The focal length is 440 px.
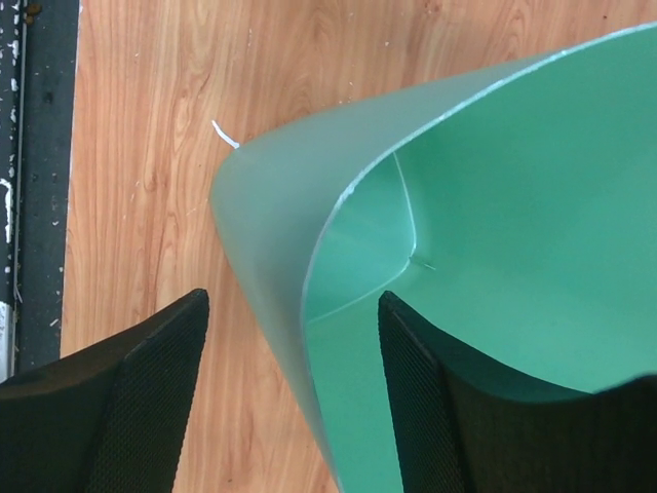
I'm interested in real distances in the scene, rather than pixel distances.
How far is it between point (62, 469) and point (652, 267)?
282 mm

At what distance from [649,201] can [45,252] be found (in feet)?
1.26

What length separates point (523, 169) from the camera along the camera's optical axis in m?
0.29

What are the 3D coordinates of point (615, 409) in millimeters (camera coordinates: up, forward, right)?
(-14, 40, 25)

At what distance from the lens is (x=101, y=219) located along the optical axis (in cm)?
32.5

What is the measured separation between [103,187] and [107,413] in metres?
0.29

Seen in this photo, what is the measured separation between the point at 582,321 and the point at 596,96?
0.479ft

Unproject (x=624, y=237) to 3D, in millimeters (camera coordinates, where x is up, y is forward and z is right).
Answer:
(5, 253, 166)

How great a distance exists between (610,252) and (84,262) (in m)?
0.35

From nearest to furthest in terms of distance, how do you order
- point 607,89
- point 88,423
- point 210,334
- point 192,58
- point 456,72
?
point 88,423, point 607,89, point 192,58, point 210,334, point 456,72

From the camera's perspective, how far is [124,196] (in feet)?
1.07

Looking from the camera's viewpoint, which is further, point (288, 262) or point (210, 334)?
point (210, 334)

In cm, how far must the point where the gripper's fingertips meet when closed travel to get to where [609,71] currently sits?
16.8

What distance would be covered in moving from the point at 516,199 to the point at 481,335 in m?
0.11

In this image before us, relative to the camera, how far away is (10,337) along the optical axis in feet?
1.05

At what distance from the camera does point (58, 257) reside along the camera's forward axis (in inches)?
12.65

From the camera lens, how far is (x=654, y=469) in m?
0.04

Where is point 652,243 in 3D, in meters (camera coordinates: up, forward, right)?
(0.001, 0.240, 0.172)

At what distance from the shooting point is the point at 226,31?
328 mm

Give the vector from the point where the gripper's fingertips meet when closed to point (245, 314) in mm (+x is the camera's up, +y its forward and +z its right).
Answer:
(-42, 240, -61)

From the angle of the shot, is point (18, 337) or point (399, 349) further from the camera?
point (18, 337)

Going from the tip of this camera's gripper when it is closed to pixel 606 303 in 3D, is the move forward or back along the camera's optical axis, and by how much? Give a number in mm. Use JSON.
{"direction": "forward", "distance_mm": 125}

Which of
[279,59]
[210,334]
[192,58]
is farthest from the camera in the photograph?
[210,334]

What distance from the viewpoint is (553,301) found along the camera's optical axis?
0.31 meters

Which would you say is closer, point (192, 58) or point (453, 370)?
point (453, 370)

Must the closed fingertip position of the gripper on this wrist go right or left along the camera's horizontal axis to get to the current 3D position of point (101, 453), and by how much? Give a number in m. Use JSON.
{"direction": "left", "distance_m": 0.027}

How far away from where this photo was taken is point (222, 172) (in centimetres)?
32.1
